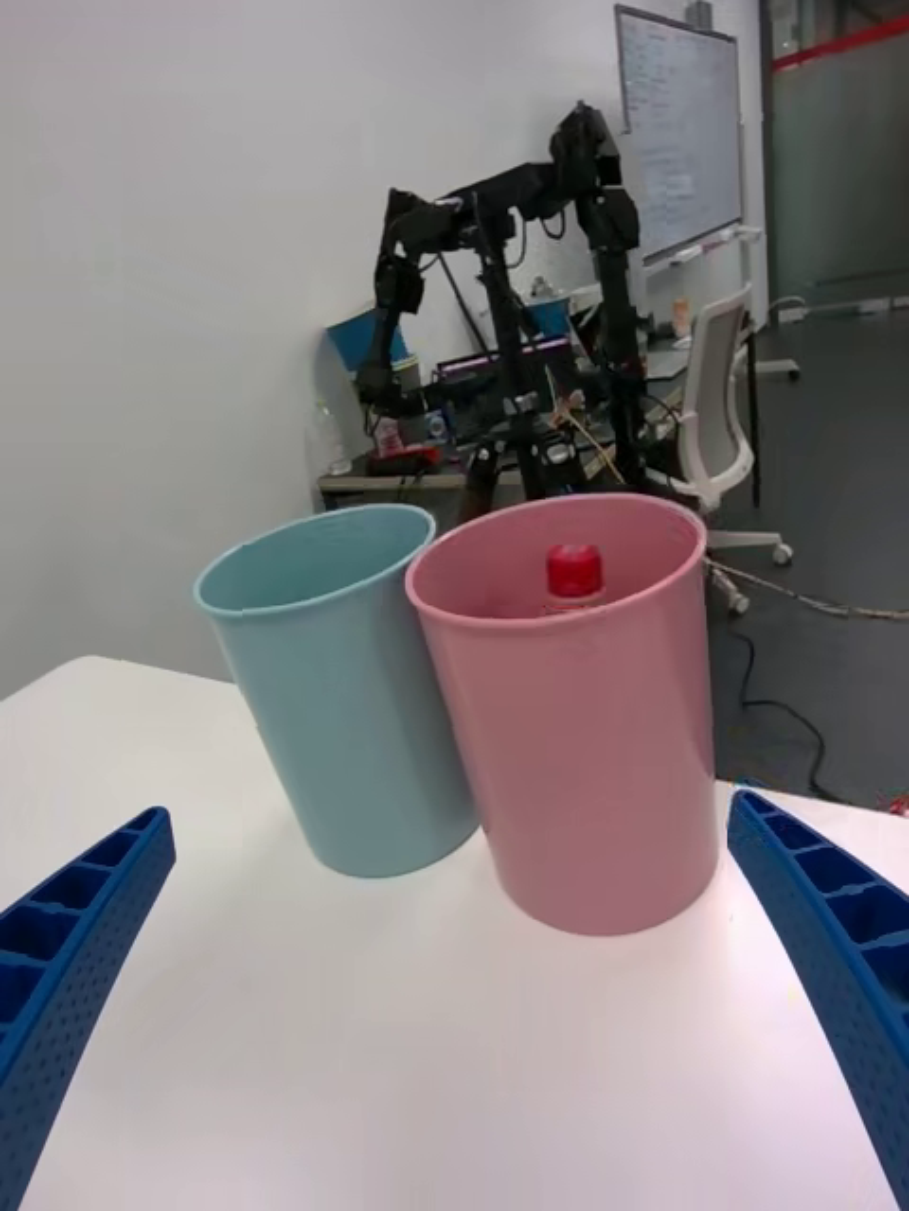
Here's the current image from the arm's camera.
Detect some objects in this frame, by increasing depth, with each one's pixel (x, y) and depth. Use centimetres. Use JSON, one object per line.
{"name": "pink plastic bin", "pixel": [584, 738], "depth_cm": 37.2}
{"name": "light blue plastic bin", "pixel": [319, 631], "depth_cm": 42.7}
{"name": "blue bucket", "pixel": [353, 337], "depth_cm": 191.6}
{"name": "clear plastic bottle", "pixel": [328, 430], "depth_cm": 205.1}
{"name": "white office chair", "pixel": [712, 455], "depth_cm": 227.3}
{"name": "blue bucket", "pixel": [552, 316], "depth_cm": 253.4}
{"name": "whiteboard", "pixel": [678, 82], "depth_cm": 325.3}

